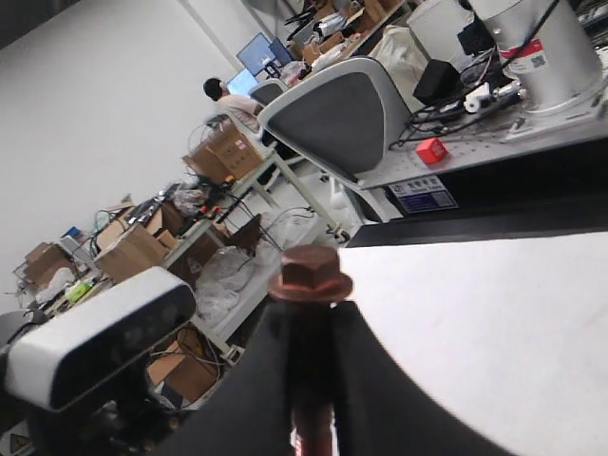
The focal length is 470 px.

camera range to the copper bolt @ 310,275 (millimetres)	103
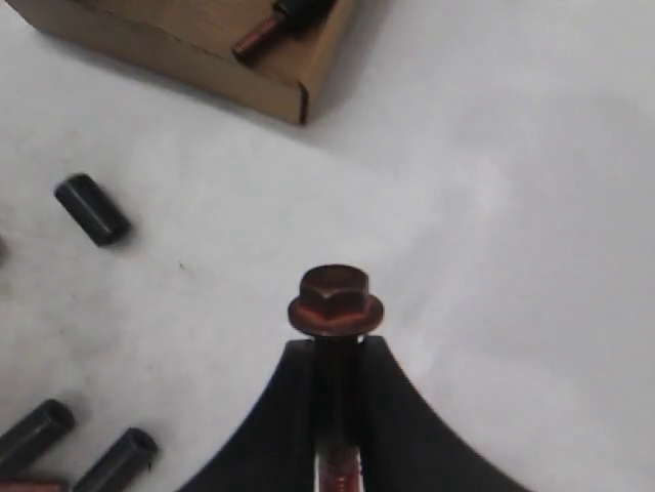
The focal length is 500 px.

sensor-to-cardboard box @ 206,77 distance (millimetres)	240
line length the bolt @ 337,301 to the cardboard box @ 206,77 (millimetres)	176
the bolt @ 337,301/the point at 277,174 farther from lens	point at 277,174
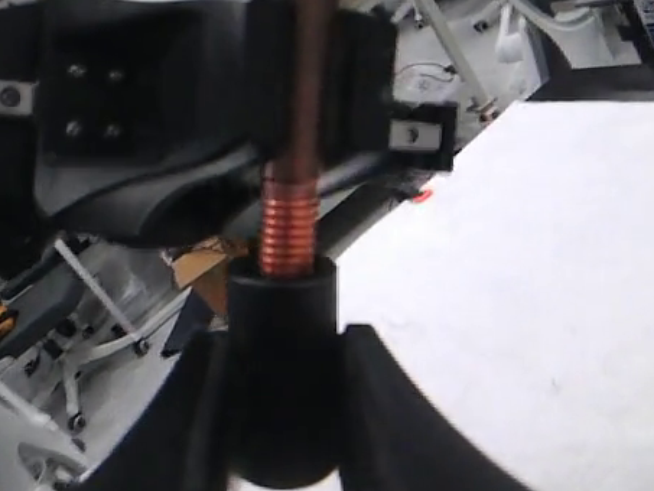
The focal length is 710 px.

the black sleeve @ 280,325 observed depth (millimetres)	105
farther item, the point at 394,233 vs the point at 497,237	point at 394,233
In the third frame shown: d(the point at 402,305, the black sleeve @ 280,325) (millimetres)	529
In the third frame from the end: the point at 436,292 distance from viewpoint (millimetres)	611
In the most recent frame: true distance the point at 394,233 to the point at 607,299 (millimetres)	291
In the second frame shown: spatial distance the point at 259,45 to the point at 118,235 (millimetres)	114
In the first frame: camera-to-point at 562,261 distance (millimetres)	507
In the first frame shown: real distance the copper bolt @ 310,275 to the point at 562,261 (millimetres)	490
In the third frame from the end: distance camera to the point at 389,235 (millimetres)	835
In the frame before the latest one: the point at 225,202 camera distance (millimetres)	246
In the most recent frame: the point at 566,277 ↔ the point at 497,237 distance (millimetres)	105
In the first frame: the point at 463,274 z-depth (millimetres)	605
